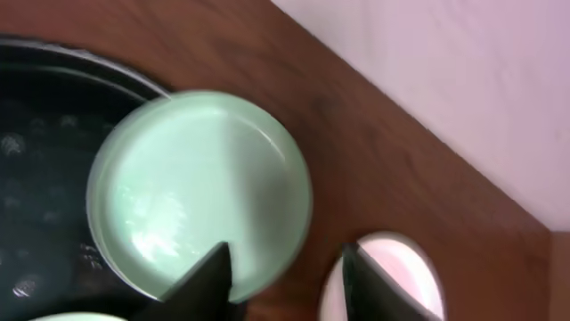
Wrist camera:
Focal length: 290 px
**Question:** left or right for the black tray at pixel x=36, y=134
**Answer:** Left, as far as I can tell.

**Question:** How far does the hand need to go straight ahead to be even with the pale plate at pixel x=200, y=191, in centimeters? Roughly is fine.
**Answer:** That'd be 17 centimeters.

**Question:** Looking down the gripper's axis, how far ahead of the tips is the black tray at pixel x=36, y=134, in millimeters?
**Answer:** Around 154 millimeters to go.

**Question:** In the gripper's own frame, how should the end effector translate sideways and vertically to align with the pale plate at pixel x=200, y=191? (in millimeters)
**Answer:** Shift 80 millimeters to the left and 73 millimeters down.

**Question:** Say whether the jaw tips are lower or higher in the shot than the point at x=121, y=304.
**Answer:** In the shot, the jaw tips appear higher than the point at x=121, y=304.

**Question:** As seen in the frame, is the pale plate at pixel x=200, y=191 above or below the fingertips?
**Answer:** In the frame, the pale plate at pixel x=200, y=191 is above the fingertips.

